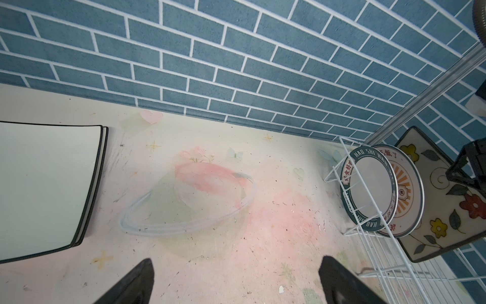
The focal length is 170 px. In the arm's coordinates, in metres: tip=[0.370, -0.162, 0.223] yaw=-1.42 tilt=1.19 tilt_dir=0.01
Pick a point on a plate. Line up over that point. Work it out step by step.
Plate: at (404, 223)
Going straight down, the gripper lands at: (185, 301)
Gap right in the picture ≈ 0.399 m
Gap up in the picture ≈ 0.116 m
Picture right, in the arm's axes = (cos(yaw), sin(yaw)) = (cos(-1.42), sin(-1.42)) = (0.150, -0.989)
Picture up, in the arm's axes = (-sin(yaw), cos(yaw)) = (0.989, 0.150)
Move = gap right × picture right + gap up × picture up = 0.399 × (0.150, -0.989) + 0.116 × (0.989, 0.150) = (0.175, -0.377) m
Target = tip + move = (0.370, -0.162) + (0.175, -0.377) = (0.545, -0.539) m
Distance to move = √(0.175² + (-0.377)²) = 0.416 m
Already lined up (within 0.02 m)? 0.416 ≥ 0.02, so no
